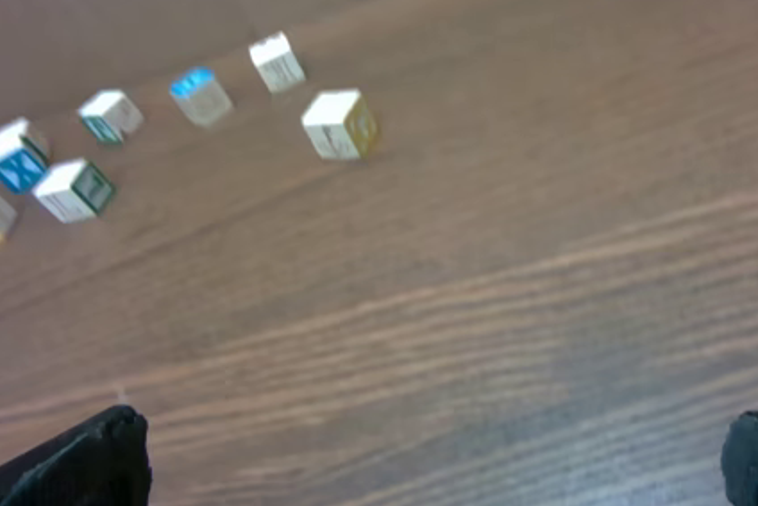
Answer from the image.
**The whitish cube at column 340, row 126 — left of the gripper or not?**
yep

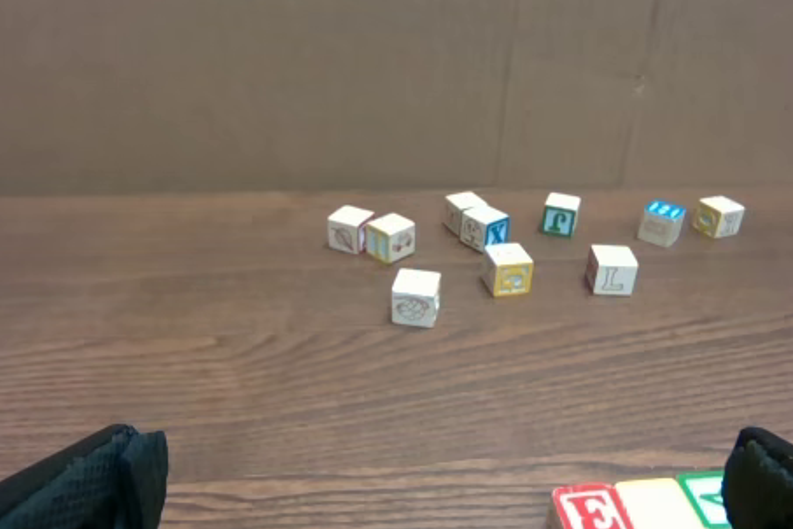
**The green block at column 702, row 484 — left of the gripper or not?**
nope

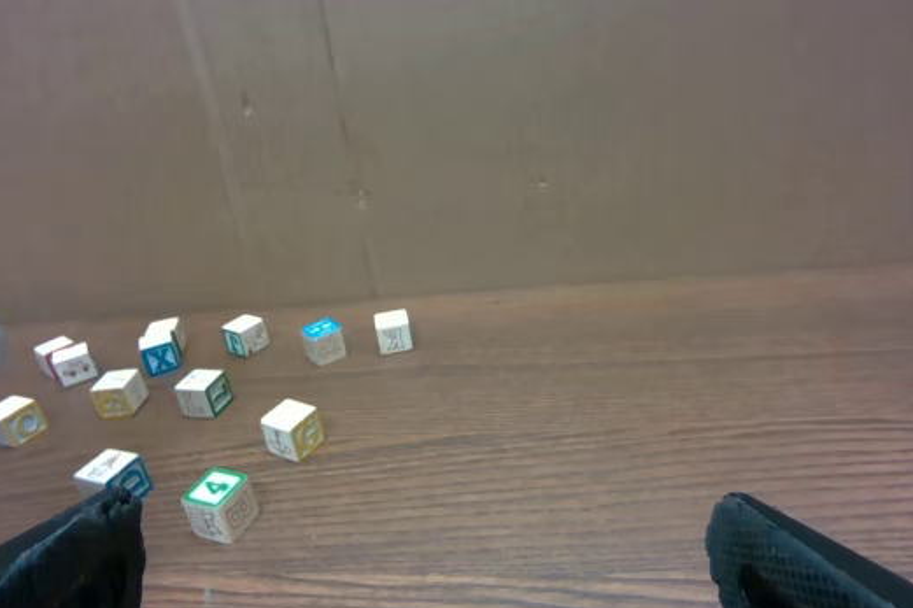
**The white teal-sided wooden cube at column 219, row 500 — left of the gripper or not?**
yep

